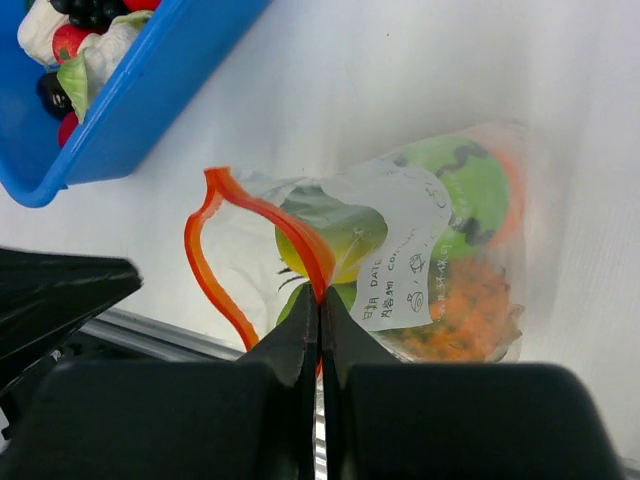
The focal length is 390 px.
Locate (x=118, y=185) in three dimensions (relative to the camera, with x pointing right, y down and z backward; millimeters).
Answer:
(-268, -77, -508)

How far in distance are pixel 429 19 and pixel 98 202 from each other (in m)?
0.461

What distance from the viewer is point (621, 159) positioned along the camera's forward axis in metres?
0.312

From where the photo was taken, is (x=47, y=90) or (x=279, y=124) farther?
(x=47, y=90)

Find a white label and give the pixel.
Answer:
[410,255]

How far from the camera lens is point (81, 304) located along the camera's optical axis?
0.174 m

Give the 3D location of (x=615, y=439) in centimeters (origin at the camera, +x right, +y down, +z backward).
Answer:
(25.2, 16.9, -33.6)

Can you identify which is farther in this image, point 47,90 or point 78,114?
point 47,90

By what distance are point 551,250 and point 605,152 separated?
8.9 centimetres

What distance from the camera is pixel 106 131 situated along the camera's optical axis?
37.3cm

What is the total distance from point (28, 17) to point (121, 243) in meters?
0.285

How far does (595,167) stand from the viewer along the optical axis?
1.048ft

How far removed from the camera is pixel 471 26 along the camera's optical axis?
1.118ft

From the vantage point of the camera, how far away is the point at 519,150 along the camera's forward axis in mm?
335

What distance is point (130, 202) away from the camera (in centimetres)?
50.4

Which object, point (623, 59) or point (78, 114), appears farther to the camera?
point (78, 114)

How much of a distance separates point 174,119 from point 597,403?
518 mm

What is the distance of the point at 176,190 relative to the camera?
0.475 metres
